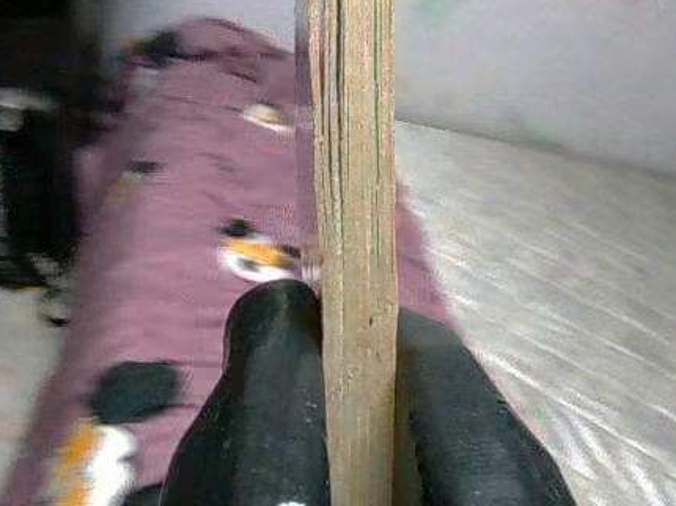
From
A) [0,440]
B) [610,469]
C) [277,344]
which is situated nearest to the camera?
[277,344]

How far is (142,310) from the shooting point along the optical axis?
26.84 inches

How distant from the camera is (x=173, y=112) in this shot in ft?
3.67

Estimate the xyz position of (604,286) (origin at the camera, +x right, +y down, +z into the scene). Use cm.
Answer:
(43.7, 5.6, 107.4)

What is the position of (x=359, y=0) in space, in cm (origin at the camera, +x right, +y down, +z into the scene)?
(0.2, -3.1, 8.0)

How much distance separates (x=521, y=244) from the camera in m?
1.13

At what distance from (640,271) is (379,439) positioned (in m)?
1.22

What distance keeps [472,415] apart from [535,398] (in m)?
0.76

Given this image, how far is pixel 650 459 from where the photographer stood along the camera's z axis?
2.397 feet

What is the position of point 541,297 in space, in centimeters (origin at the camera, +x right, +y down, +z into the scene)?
(30.7, 6.8, 98.4)

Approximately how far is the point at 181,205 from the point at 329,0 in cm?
83.8

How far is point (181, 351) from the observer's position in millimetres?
635

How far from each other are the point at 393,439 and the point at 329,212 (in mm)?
28

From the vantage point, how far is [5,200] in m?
1.12

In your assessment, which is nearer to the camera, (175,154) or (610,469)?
(610,469)

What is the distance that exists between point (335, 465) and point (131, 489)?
1.547 feet

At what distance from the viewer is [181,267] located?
0.77 meters

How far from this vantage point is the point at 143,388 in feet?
1.90

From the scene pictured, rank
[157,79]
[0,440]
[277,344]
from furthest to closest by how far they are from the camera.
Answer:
[157,79]
[0,440]
[277,344]

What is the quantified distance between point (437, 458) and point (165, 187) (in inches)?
35.37

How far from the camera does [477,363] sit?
0.07 meters

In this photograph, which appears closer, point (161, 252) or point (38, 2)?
point (161, 252)

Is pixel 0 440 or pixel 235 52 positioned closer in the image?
pixel 0 440
